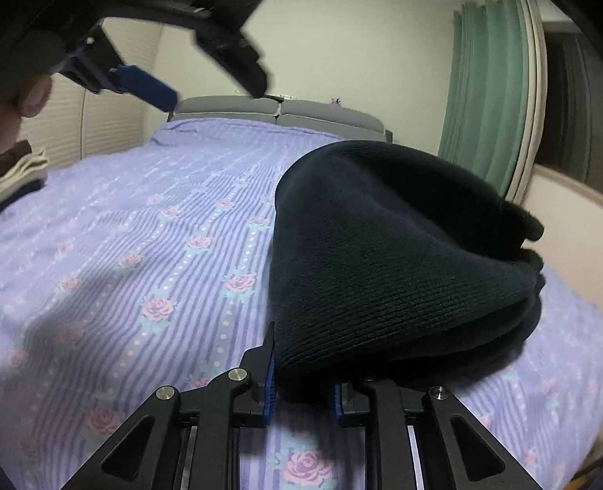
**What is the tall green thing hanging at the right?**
It is a curtain.

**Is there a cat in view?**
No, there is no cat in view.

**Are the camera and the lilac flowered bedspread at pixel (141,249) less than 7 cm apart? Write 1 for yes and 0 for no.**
0

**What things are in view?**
Bed, patterned bedspread, headboard, dark ribbed cloth, curtain, gripper, fingers

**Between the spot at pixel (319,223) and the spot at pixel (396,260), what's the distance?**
The distance of the spot at pixel (319,223) from the spot at pixel (396,260) is about 4.3 cm.

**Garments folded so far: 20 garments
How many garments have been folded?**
20 garments have been folded so far.

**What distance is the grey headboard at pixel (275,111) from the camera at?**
From the lens, the grey headboard at pixel (275,111) is about 178.3 cm away.

